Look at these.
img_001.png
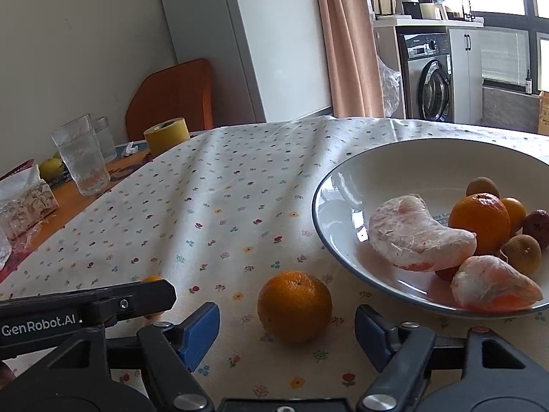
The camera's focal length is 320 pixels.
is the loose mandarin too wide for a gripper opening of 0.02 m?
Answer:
yes
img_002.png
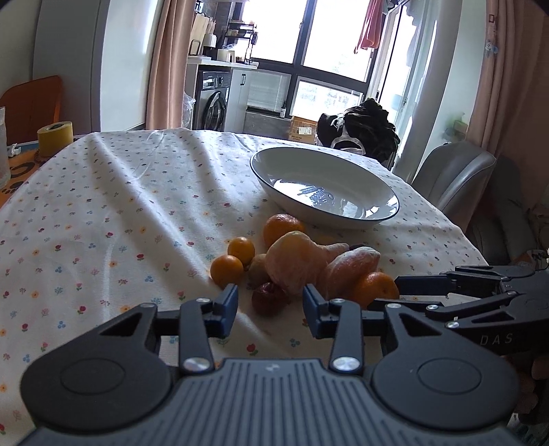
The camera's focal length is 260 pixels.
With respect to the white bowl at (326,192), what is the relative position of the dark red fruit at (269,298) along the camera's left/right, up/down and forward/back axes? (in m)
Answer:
left: 0.081, down: 0.103 and back: 0.187
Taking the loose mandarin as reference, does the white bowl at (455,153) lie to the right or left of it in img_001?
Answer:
right
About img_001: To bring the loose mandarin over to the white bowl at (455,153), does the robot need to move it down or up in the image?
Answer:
up
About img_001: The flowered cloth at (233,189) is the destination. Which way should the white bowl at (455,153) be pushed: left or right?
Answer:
left
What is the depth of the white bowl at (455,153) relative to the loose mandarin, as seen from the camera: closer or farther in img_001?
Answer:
farther
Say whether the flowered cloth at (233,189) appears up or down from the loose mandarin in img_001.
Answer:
up
